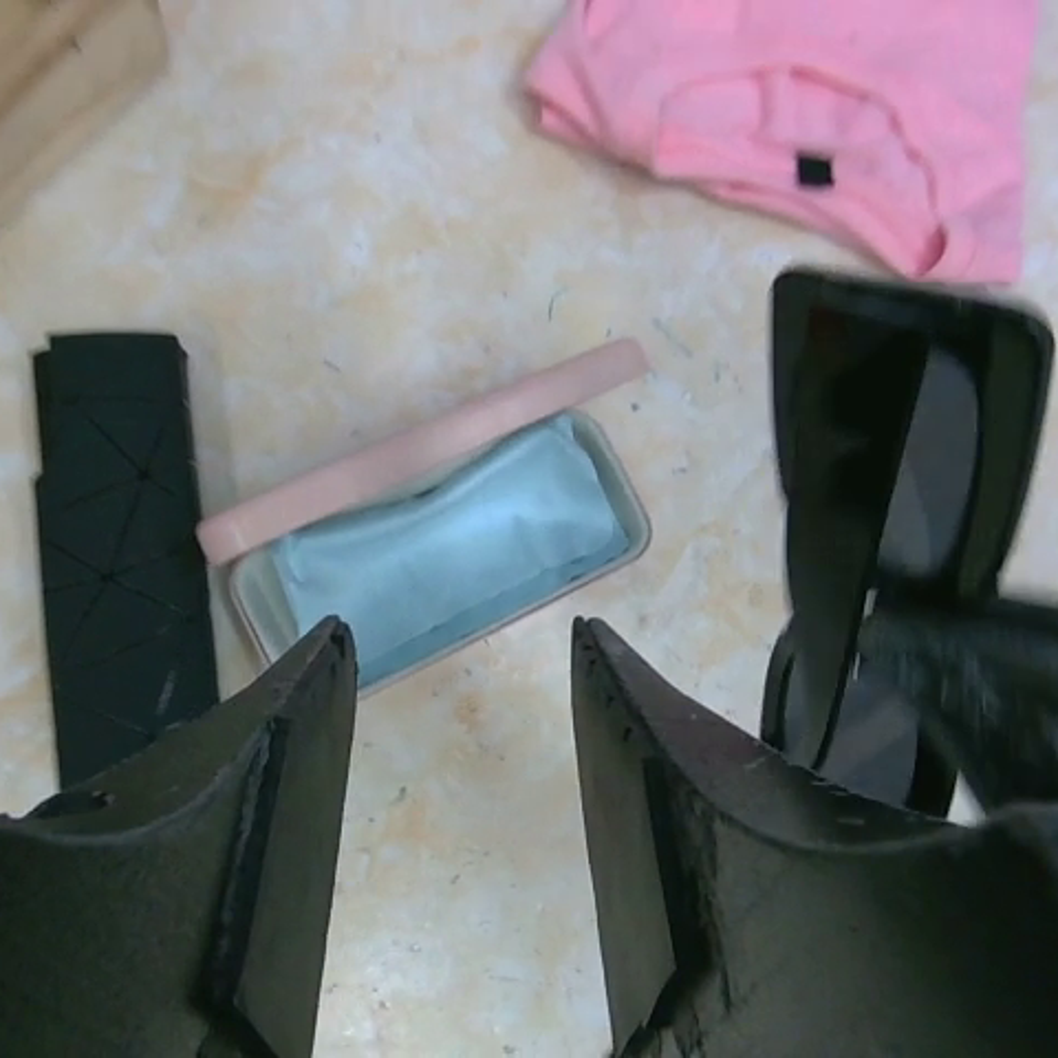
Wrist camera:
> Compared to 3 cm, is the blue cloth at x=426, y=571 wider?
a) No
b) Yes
b) Yes
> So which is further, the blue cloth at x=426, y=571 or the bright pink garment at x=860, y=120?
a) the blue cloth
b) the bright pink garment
b) the bright pink garment
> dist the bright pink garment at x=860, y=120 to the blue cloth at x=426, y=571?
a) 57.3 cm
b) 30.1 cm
b) 30.1 cm
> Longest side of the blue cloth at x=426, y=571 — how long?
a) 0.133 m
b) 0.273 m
a) 0.133 m
